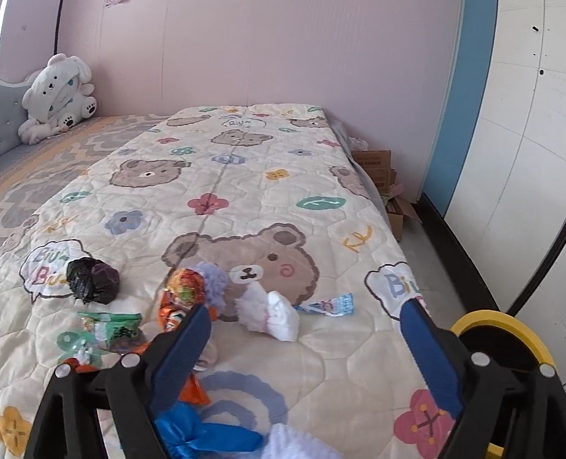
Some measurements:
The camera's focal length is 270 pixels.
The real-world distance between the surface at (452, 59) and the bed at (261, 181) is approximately 1.52 m.
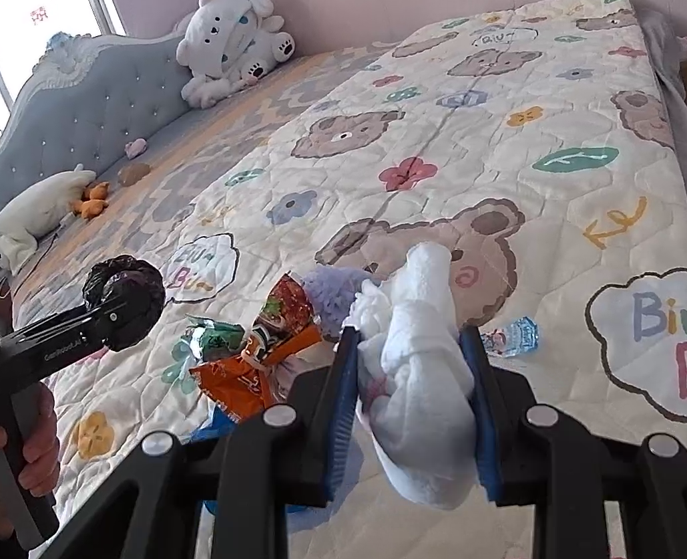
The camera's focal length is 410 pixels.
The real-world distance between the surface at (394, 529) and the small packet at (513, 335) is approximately 0.16 m.
